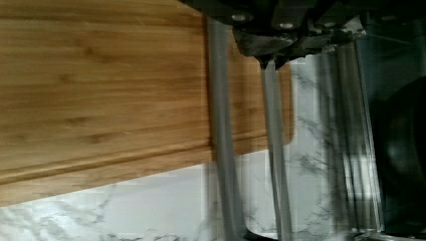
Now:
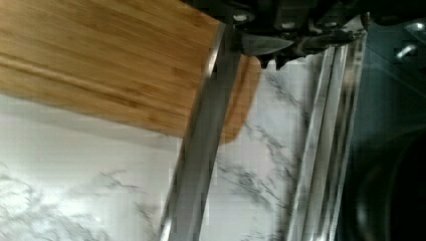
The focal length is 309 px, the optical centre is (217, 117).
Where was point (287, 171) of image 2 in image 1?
[326, 141]
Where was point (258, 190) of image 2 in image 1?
[313, 164]
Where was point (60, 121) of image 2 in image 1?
[177, 179]
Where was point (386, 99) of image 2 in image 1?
[377, 58]
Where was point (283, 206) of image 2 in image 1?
[332, 167]
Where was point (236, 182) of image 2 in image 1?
[299, 165]
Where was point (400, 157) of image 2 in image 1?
[412, 110]
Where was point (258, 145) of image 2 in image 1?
[302, 130]
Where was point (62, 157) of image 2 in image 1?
[189, 204]
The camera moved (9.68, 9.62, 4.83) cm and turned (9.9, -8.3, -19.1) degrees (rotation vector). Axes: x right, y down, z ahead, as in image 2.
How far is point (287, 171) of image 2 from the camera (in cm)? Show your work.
Same point in image 1: (326, 141)
Lens distortion: small
Without the rotation = (326, 141) rotated by (-9.9, 8.3, 19.1) degrees = (359, 245)
Disparity in y = 245 − 171 = 74 px
Pixels from centre = 245 − 117 = 128 px
Depth = (focal length × move down − pixels from centre × move ahead) / disparity = (309 × 9.62 − 128 × 4.83) / 74 = (2972.58 − 618.24) / 74 = 2354.34 / 74 = 31.8 cm
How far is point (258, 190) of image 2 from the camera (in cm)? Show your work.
Same point in image 1: (313, 164)
Lens distortion: small
Without the rotation = (313, 164) rotated by (-9.9, 8.3, 19.1) degrees = (338, 265)
Disparity in x = 338 − 258 = 80 px
Pixels from centre = 338 − 217 = 121 px
Depth = (focal length × move right − pixels from centre × move ahead) / disparity = (309 × 9.68 − 121 × 4.83) / 80 = (2991.12 − 584.43) / 80 = 2406.69 / 80 = 30.1 cm
